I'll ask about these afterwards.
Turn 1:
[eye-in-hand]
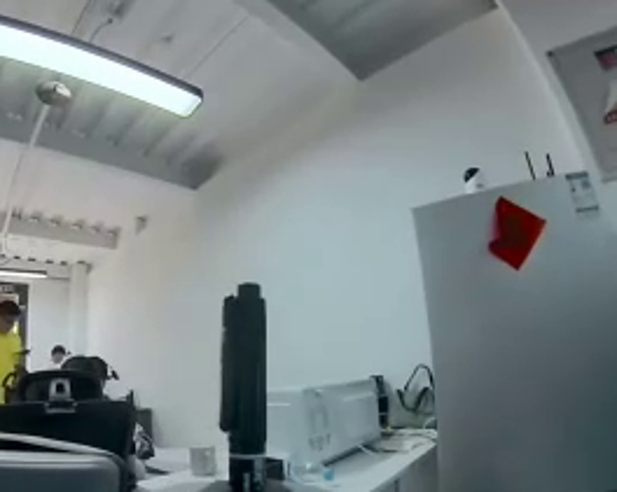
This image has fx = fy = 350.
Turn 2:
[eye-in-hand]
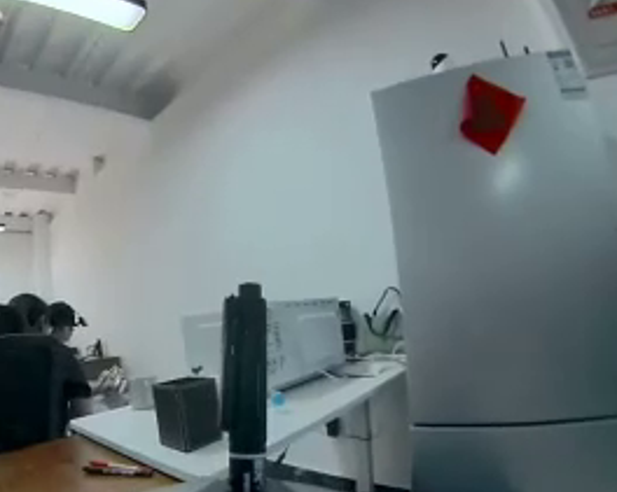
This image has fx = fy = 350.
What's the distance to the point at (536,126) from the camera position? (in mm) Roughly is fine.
736 mm
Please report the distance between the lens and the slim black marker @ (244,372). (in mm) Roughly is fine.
97 mm
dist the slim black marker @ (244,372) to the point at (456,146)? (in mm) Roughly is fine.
839 mm
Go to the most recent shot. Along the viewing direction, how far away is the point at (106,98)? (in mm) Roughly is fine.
2428 mm
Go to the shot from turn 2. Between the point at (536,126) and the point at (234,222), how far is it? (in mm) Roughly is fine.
1667 mm
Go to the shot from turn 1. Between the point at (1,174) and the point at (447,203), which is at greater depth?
The point at (1,174)
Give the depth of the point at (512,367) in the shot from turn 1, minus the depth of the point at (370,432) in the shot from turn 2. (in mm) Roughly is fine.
-506 mm
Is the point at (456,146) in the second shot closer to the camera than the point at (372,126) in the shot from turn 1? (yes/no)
Yes
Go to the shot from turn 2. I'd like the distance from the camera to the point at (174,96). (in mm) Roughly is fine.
2600 mm
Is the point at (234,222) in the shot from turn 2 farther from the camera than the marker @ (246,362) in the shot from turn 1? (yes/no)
Yes
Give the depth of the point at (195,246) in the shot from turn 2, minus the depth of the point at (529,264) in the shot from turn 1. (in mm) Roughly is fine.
1430 mm
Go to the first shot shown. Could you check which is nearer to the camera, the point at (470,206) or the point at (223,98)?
The point at (470,206)
